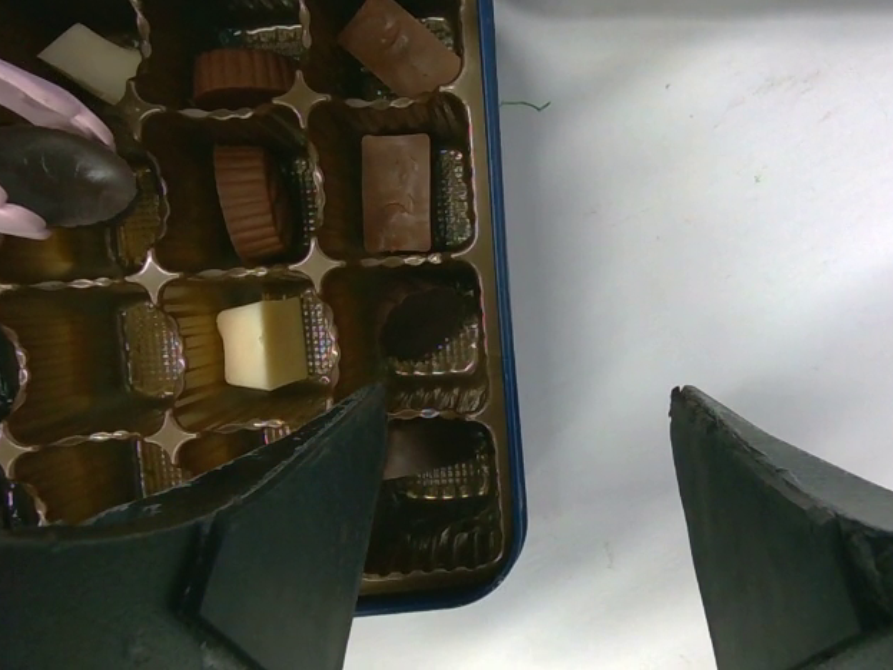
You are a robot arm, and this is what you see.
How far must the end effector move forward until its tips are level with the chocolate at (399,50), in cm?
9.3
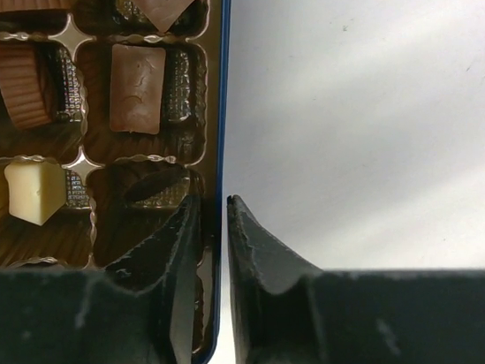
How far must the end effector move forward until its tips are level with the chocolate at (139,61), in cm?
4.6
